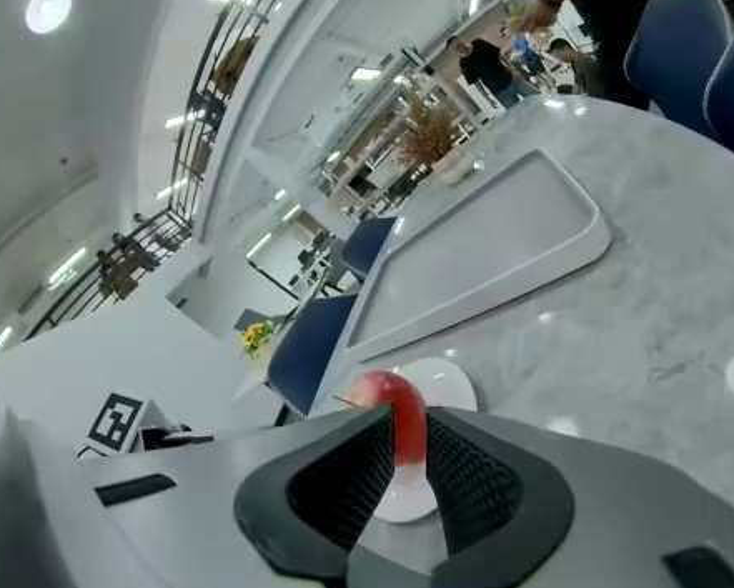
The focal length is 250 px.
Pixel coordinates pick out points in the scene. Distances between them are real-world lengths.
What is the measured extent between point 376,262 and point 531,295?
0.55 metres

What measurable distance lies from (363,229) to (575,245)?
87.2 centimetres

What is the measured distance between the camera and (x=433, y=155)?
573mm

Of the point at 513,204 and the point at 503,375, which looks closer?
the point at 503,375

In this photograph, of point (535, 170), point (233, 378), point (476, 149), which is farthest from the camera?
point (233, 378)

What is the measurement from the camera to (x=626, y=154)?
0.553ft

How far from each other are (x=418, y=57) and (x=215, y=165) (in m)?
2.80

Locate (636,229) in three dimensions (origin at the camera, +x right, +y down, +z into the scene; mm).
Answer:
(214, -52, 130)

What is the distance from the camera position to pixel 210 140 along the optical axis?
10.365 ft

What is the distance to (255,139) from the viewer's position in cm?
271.8

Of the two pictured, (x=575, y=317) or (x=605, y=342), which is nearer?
(x=605, y=342)

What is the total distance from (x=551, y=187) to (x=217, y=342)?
3115 mm

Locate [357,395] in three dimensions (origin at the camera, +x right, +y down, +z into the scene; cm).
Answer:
(-0.9, 8.0, 19.3)

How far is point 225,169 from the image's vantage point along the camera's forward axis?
10.122 ft

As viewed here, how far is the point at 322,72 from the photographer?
9.578ft

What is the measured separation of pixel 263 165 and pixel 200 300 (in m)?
3.21

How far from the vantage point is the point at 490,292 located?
0.21m

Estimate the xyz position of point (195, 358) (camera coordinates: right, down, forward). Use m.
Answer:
(-1.802, 0.675, 2.412)

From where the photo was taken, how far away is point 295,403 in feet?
1.69

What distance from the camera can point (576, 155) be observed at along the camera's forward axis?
0.25 meters

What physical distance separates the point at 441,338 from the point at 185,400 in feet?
9.40

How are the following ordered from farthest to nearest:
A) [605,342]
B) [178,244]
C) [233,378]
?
[178,244], [233,378], [605,342]

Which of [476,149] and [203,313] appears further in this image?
[203,313]
